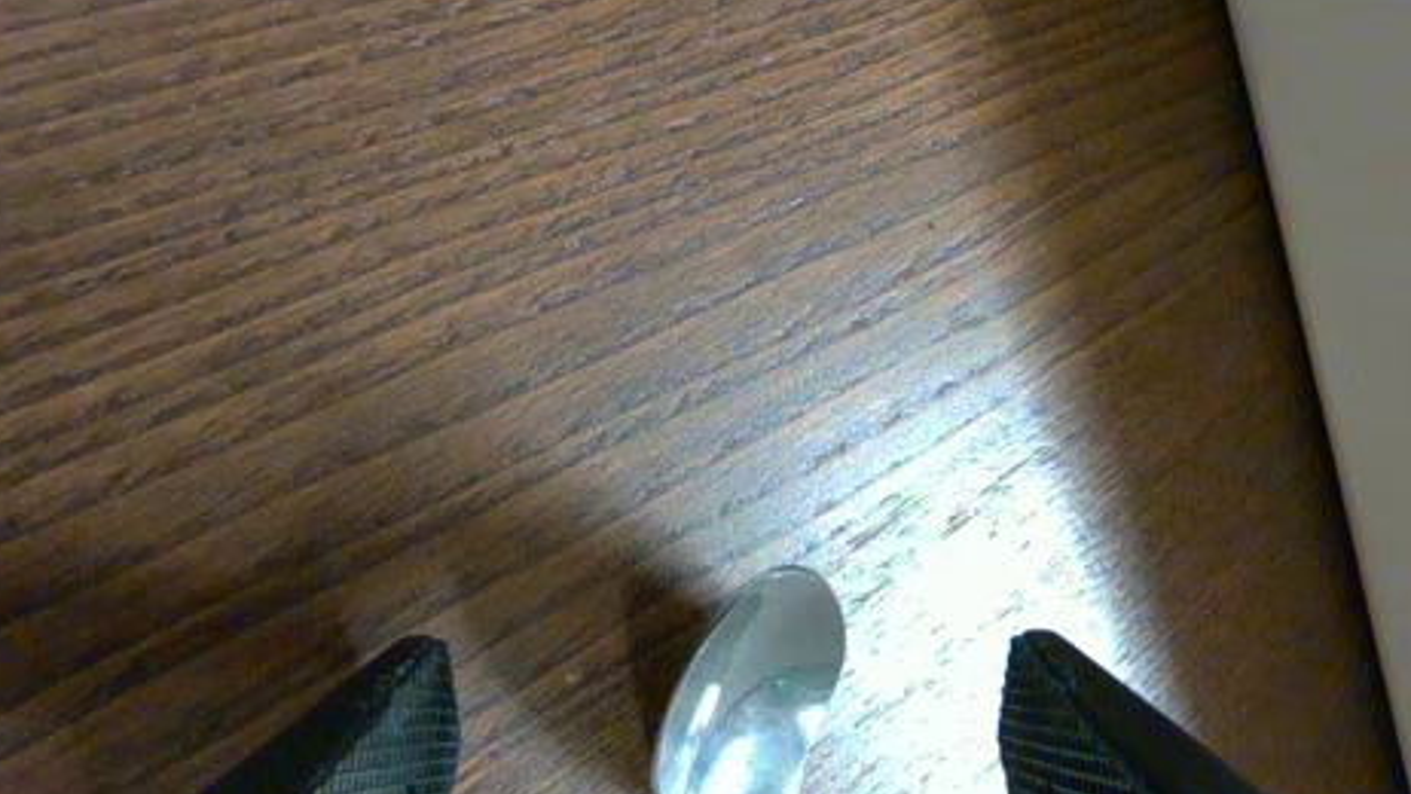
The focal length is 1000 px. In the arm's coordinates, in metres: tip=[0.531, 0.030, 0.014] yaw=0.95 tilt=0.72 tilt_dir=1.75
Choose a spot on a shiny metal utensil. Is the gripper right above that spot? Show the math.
Shiny metal utensil: at (755, 685)
Spot straight below the gripper: (621, 629)
Offset right in the image ≈ 0.014 m
Offset up in the image ≈ -0.007 m
Image right, in the arm's axes = (cos(yaw), sin(yaw)) = (cos(0.95), sin(0.95)) = (0.582, 0.813)
Image up, in the arm's axes = (-sin(yaw), cos(yaw)) = (-0.813, 0.582)
Move = offset right * image right + offset up * image up = 0.014 * (0.582, 0.813) + (-0.007) * (-0.813, 0.582) = (0.014, 0.007) m
Target = tip + move = (0.531, 0.030) + (0.014, 0.007) = (0.545, 0.037) m
Length of the move = sqrt(0.014^2 + 0.007^2) = 0.016 m
Lined up (within 0.02 m)? 0.016 < 0.02, so yes
